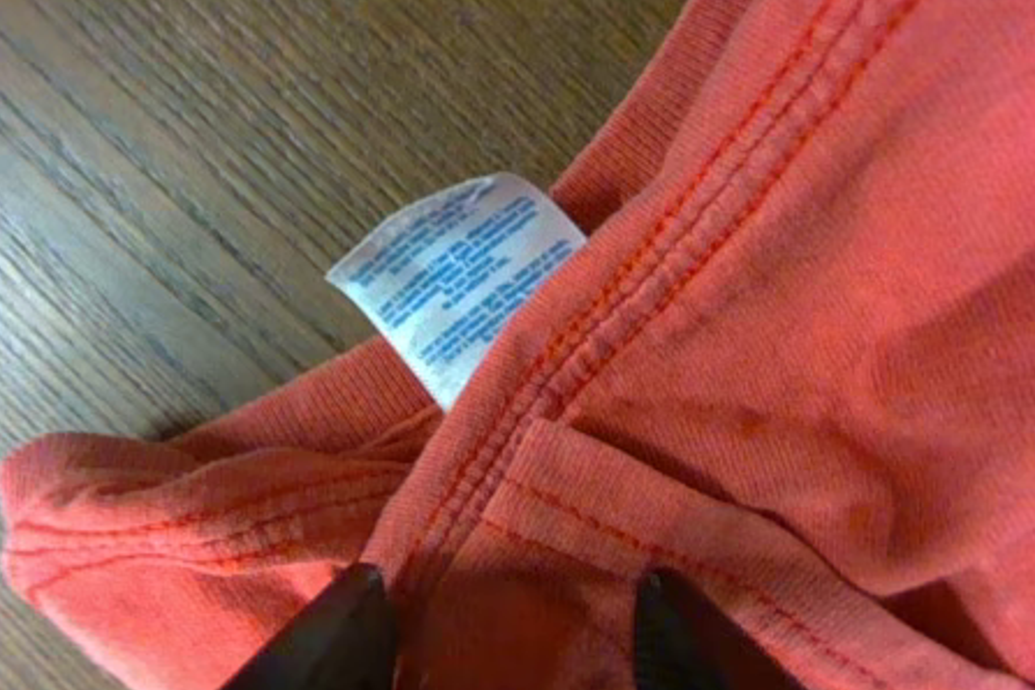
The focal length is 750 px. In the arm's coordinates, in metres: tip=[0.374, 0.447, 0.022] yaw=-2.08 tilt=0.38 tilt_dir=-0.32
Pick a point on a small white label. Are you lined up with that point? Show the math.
Small white label: pixel (452, 262)
Spot straight below the gripper: (510, 595)
Offset right in the picture ≈ -0.010 m
Offset up in the picture ≈ 0.043 m
Picture right, in the arm's axes = (cos(yaw), sin(yaw)) = (cos(-2.08), sin(-2.08)) = (-0.487, -0.873)
Picture up, in the arm's axes = (-sin(yaw), cos(yaw)) = (0.873, -0.487)
Move = offset right * picture right + offset up * picture up = -0.010 * (-0.487, -0.873) + 0.043 * (0.873, -0.487) = (0.042, -0.012) m
New position = tip + move = (0.374, 0.447) + (0.042, -0.012) = (0.416, 0.435) m
Distance to move = sqrt(0.042^2 + (-0.012)^2) = 0.044 m
Lined up (within 0.02 m)? 0.044 >= 0.02, so no
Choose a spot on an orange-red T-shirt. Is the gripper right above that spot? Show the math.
Orange-red T-shirt: pixel (864, 392)
Spot straight below the gripper: (510, 595)
Offset right in the picture ≈ 0.043 m
Offset up in the picture ≈ 0.027 m
Picture right, in the arm's axes = (cos(yaw), sin(yaw)) = (cos(-2.08), sin(-2.08)) = (-0.487, -0.873)
Picture up, in the arm's axes = (-sin(yaw), cos(yaw)) = (0.873, -0.487)
Move = offset right * picture right + offset up * picture up = 0.043 * (-0.487, -0.873) + 0.027 * (0.873, -0.487) = (0.003, -0.051) m
New position = tip + move = (0.374, 0.447) + (0.003, -0.051) = (0.377, 0.396) m
Distance to move = sqrt(0.003^2 + (-0.051)^2) = 0.051 m
Lined up (within 0.02 m)? 0.051 >= 0.02, so no
